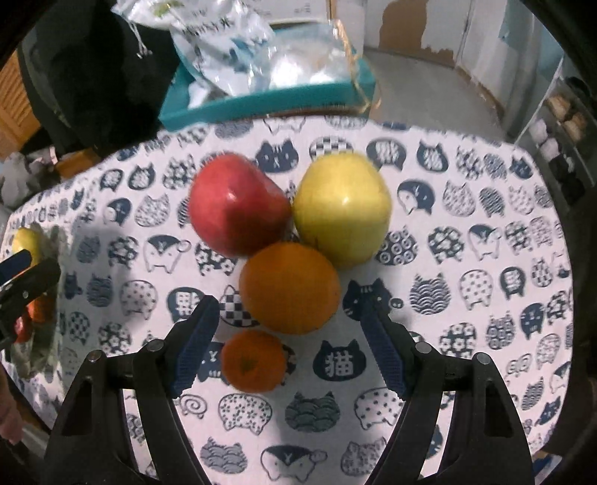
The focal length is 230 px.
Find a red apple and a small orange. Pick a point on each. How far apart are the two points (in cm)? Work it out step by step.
Red apple: pixel (236, 203), depth ≈ 12.7 cm
Small orange: pixel (253, 360), depth ≈ 12.4 cm
Gap across the image ≈ 9.3 cm
Depth gap = 12.7 − 12.4 = 0.3 cm
Total distance = √(gap across the image² + depth gap²) = √(9.3² + 0.3²) = 9.3 cm
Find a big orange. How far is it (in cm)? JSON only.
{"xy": [289, 287], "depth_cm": 12.1}
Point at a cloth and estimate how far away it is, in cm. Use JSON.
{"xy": [466, 317], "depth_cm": 14.7}
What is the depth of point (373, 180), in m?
0.133
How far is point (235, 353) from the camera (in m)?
0.128
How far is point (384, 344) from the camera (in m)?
0.082
